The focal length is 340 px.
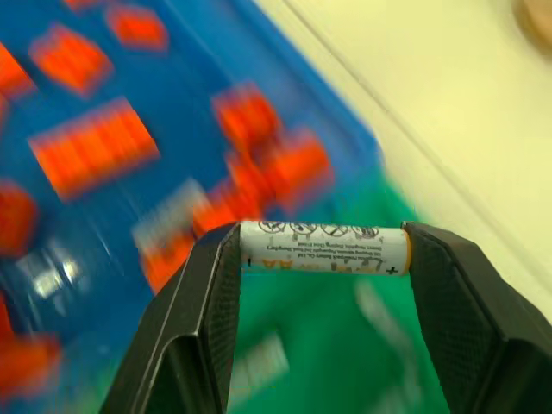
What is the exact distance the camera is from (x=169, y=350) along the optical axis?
2.26 inches

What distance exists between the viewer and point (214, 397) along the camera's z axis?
0.065 meters

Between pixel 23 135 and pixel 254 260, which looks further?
pixel 23 135

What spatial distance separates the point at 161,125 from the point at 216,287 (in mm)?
170

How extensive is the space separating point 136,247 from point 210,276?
0.131 m

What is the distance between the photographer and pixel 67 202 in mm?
187

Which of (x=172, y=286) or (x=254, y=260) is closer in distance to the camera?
(x=172, y=286)

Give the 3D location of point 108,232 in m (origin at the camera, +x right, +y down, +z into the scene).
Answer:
(-0.090, 0.014, 0.186)

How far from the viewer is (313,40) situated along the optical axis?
27.1cm

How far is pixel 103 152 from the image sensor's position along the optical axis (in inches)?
7.73

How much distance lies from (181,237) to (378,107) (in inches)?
6.90

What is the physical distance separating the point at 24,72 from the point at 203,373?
235 mm

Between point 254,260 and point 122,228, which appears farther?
point 122,228

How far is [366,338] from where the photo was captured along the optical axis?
0.616 feet

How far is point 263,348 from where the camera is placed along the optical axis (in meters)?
0.177

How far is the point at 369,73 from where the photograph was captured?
27.1 centimetres

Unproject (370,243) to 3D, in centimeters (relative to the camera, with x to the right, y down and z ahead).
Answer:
(2.7, 1.0, 9.4)

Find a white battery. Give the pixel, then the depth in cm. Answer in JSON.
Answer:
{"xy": [323, 247], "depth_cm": 9.4}
